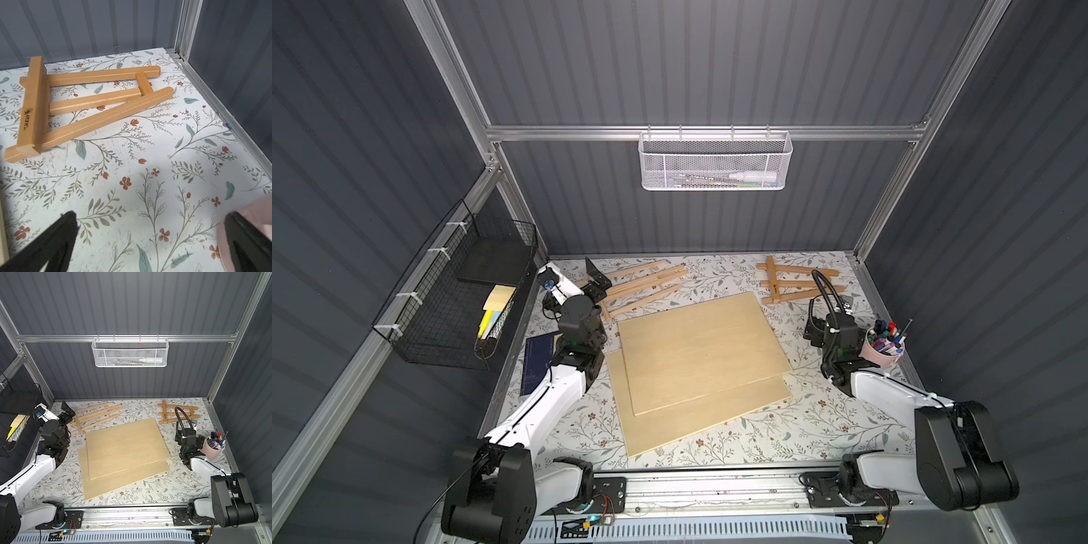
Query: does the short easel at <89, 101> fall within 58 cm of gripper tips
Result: Yep
